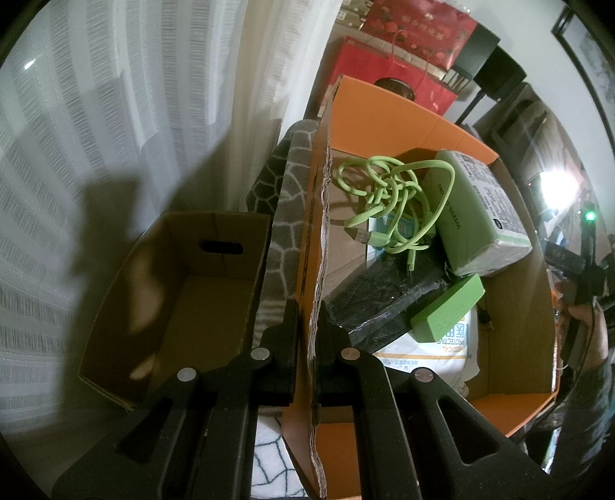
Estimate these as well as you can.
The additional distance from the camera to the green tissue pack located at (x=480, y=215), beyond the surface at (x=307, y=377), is 8.3 centimeters.
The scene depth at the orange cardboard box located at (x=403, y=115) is 19.0 centimeters.
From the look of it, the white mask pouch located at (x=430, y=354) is 17.2 centimeters from the camera.
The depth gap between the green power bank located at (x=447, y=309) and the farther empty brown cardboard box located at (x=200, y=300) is 24.1 centimeters.
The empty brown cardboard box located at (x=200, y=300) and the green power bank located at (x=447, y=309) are 40.9 centimeters apart.
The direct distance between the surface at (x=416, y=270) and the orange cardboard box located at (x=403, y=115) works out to 15.1 centimeters.
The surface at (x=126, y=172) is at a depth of 22.1 centimeters.
